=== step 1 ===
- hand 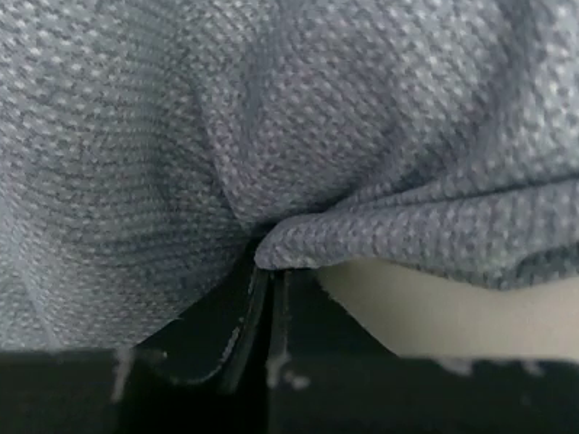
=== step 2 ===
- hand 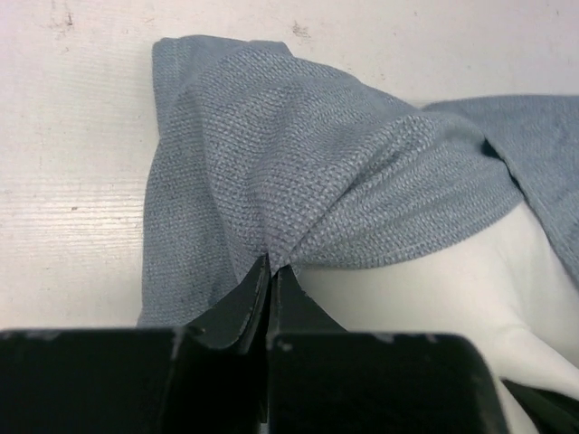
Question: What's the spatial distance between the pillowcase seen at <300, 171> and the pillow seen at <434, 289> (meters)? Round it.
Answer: approximately 0.09 m

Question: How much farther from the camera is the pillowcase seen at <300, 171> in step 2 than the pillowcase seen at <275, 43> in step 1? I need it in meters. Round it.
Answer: 0.05 m

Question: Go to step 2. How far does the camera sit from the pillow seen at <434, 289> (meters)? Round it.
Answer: approximately 0.18 m

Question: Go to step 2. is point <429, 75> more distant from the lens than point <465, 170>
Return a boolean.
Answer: true

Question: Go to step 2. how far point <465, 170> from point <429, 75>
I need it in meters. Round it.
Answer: approximately 0.23 m

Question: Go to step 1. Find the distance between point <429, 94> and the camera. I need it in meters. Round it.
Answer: approximately 0.10 m

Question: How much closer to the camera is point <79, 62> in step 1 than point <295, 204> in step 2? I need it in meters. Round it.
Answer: 0.05 m

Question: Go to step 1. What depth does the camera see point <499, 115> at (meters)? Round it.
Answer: approximately 0.10 m

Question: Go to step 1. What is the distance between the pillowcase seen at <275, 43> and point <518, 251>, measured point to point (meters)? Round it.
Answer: approximately 0.06 m

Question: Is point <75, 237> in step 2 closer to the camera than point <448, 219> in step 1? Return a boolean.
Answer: false

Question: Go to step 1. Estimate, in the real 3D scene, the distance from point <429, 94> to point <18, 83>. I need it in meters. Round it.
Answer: approximately 0.07 m

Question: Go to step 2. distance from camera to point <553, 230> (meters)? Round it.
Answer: approximately 0.22 m

